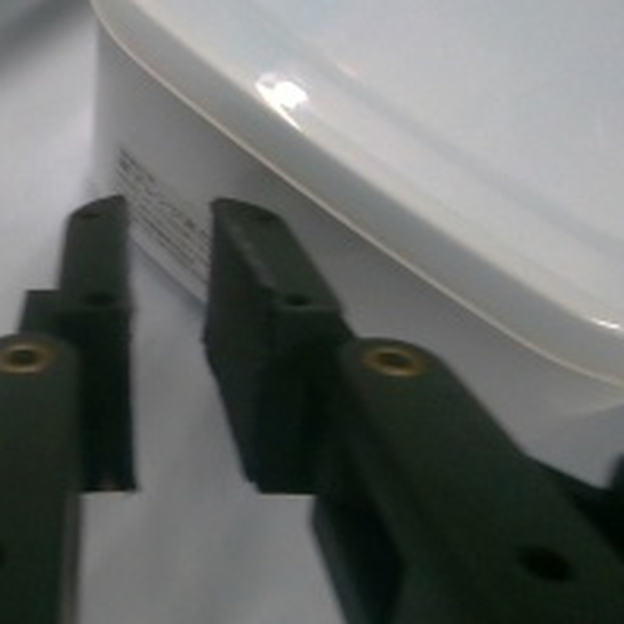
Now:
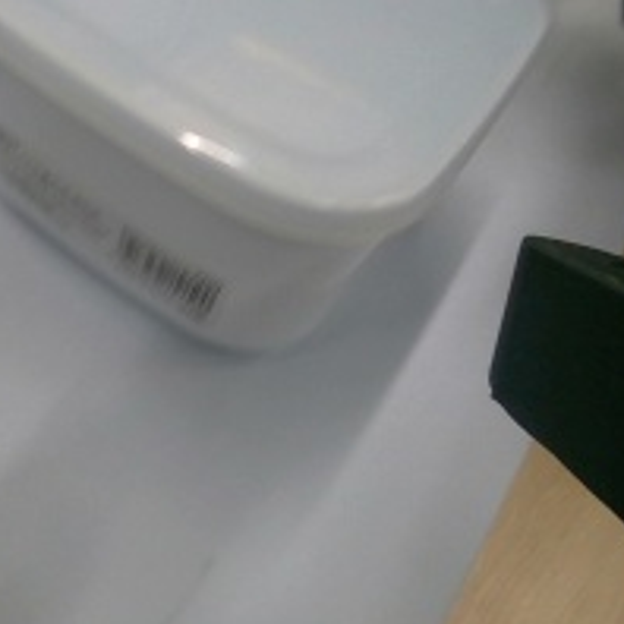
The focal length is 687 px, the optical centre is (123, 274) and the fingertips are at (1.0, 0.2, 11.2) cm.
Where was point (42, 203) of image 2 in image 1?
[179, 252]
